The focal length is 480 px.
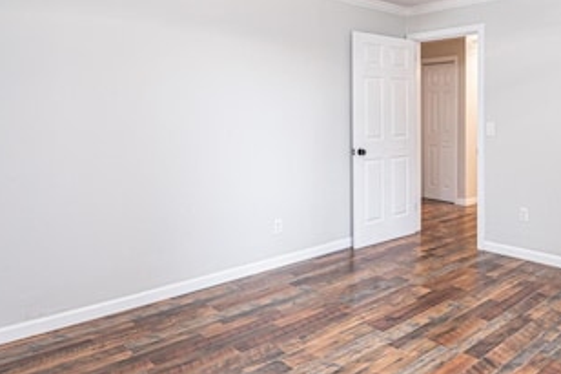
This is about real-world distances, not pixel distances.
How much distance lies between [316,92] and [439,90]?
3211 mm

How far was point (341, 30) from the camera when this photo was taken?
4.54 m

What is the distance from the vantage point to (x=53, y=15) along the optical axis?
3.29 meters

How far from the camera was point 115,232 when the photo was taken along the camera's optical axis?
3.71m

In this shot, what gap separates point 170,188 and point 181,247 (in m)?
0.45

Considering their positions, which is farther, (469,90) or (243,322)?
(469,90)

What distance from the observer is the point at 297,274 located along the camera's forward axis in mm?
4215

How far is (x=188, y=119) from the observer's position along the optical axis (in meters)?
3.87

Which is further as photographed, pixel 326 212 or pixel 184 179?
pixel 326 212

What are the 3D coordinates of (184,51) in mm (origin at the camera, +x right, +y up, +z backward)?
(-675, 1020, -3767)

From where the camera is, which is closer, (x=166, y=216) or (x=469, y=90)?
(x=166, y=216)

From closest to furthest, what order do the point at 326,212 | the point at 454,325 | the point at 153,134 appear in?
1. the point at 454,325
2. the point at 153,134
3. the point at 326,212

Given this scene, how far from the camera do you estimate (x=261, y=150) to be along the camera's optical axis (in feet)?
14.0

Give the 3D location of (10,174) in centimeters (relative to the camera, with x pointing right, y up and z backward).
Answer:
(-151, 12, -333)

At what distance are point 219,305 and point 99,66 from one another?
1.81 m

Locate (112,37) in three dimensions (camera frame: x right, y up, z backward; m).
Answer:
(-1.08, 1.02, -3.49)

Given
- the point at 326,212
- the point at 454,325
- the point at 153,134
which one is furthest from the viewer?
the point at 326,212

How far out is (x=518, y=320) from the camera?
3.03m

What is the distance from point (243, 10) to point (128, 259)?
2.03m

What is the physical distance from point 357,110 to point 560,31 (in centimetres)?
201

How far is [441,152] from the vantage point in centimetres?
698

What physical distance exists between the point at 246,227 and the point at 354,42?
6.44 ft

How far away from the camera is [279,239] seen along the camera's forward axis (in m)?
4.44
